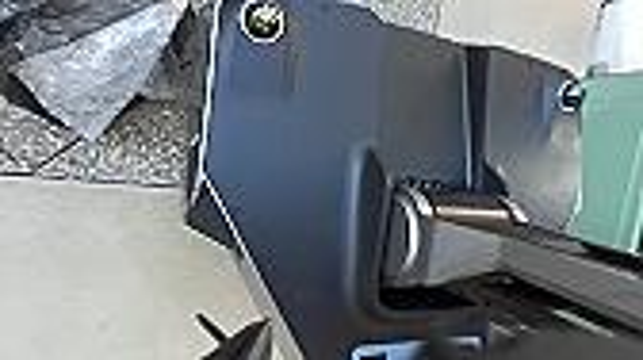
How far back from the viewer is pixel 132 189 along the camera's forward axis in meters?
0.666

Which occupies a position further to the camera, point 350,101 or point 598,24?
point 598,24

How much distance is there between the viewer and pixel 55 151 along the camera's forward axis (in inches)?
24.42

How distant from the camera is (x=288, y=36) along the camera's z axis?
45.5 cm

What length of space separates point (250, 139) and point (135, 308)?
48.4cm

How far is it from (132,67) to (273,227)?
31.3 cm

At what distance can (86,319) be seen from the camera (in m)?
0.662

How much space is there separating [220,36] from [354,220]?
28.7cm

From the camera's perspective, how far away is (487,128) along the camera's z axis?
57.2 cm

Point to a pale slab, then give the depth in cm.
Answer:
[89, 254], 65.4 cm

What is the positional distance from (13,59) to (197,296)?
50.8 centimetres

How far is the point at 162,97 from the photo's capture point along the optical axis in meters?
0.655

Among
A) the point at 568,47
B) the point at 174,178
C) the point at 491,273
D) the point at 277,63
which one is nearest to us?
the point at 491,273

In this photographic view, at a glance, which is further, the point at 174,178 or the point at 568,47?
the point at 568,47

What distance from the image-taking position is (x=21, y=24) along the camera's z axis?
0.417 meters

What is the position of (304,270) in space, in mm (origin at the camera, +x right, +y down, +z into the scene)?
(-22, 116, 449)

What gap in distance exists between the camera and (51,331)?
645mm

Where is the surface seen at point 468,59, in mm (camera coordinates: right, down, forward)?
(258, -211, 606)
